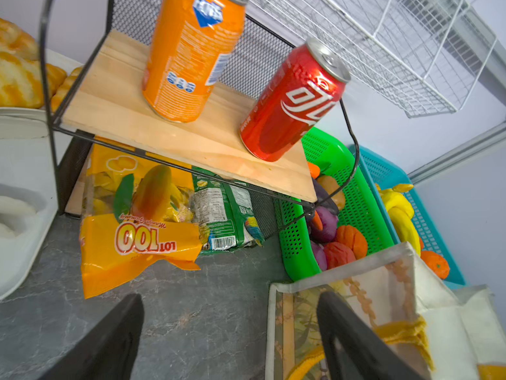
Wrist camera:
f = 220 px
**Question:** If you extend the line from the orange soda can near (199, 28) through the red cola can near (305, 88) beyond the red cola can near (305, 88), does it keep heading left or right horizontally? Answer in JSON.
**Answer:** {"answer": "right"}

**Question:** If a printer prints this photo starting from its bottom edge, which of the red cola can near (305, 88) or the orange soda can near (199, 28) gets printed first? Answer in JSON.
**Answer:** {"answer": "the red cola can"}

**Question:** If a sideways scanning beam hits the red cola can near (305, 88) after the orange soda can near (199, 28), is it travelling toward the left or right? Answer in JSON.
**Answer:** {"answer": "right"}

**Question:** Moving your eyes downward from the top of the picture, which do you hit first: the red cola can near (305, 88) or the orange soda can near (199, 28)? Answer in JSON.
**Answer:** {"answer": "the orange soda can"}

